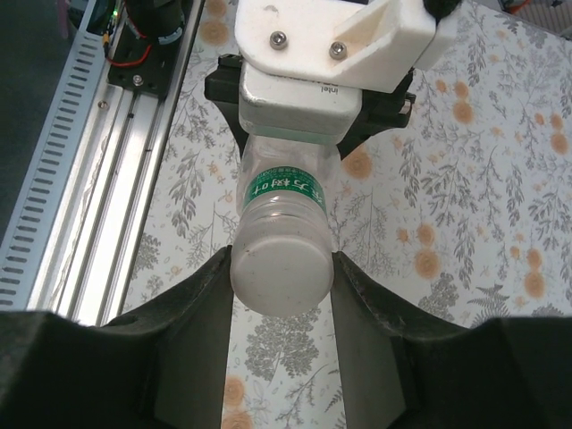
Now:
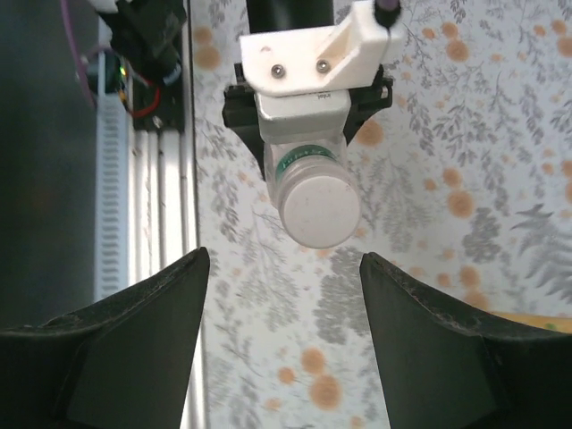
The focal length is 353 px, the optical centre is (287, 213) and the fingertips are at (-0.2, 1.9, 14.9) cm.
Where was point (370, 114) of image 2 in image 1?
[378, 131]
